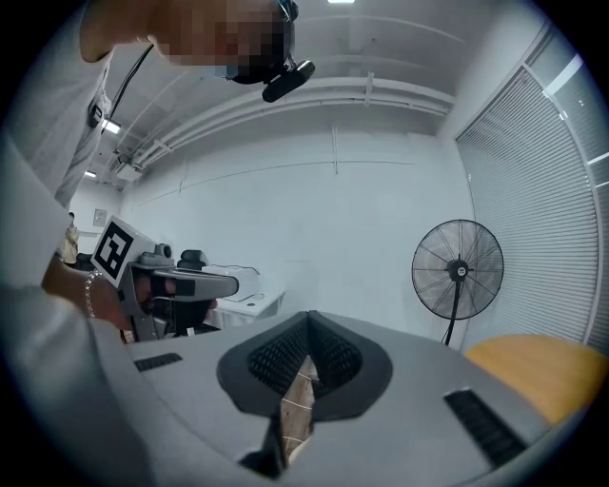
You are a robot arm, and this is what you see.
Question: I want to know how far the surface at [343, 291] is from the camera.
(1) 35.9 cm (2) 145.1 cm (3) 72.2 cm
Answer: (2)

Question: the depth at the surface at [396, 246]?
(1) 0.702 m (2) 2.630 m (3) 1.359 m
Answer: (3)

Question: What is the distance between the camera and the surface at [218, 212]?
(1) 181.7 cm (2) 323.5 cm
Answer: (1)

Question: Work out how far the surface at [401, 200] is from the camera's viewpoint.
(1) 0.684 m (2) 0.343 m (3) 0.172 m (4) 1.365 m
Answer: (4)

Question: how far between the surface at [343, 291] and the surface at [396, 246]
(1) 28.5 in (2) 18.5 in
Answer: (1)

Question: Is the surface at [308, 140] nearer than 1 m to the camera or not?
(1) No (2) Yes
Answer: (1)

